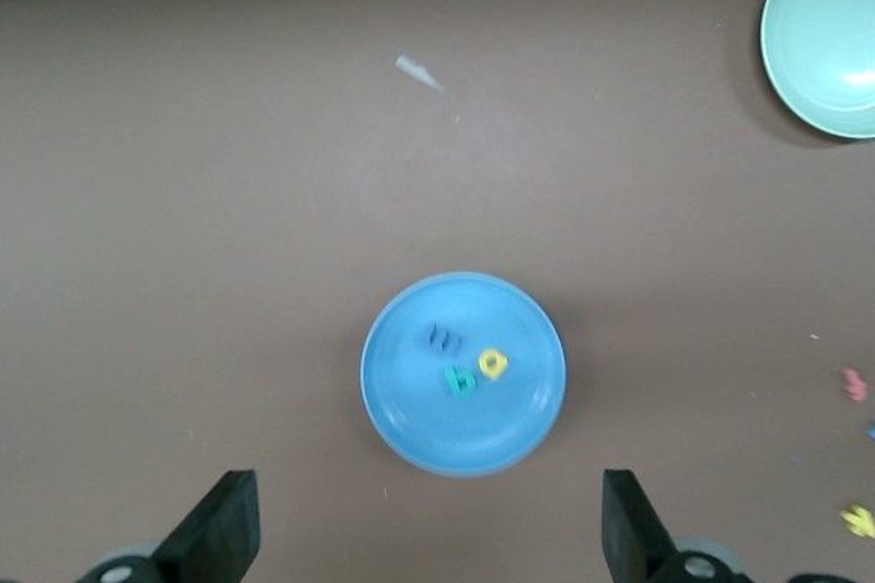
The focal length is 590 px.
[INFO] the blue plate at 480,437 approach-axis distance ahead of gripper (cm): 40.8
[INFO] the blue plate at 480,437 horizontal side vs hand: right
